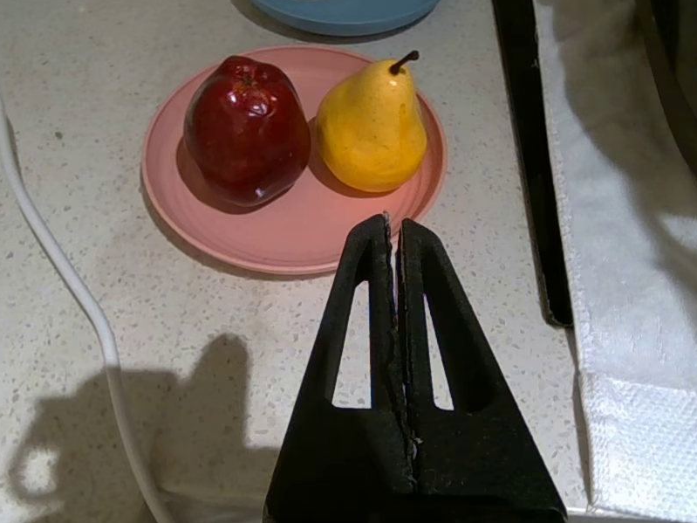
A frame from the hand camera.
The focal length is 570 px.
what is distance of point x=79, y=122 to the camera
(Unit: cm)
About 37.7 centimetres.

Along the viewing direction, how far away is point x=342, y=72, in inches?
It's roughly 16.0 inches from the lens.

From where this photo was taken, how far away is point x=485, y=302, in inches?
That's 12.7 inches.

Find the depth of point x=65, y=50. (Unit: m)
Roughly 0.414 metres from the viewpoint.

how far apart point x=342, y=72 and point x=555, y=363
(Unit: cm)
Estimated: 24.4 centimetres.

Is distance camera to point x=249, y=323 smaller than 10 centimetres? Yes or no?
no

